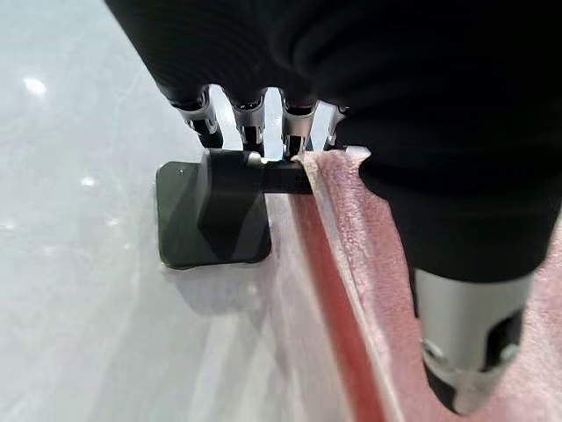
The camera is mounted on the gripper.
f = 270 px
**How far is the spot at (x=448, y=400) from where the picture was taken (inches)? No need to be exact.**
3 inches.

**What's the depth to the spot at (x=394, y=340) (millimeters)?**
143 millimeters.

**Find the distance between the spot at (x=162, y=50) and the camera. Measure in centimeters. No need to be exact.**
8 centimeters.

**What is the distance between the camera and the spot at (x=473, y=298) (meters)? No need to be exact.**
0.06 meters.

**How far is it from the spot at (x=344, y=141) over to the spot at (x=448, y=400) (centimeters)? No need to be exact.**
9 centimeters.

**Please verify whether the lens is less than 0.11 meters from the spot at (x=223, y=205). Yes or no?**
No.

